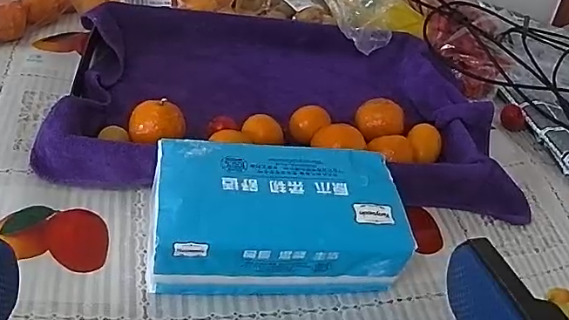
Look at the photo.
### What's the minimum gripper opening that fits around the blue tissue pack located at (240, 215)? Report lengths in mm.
93 mm

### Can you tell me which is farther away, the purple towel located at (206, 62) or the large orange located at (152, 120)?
the purple towel

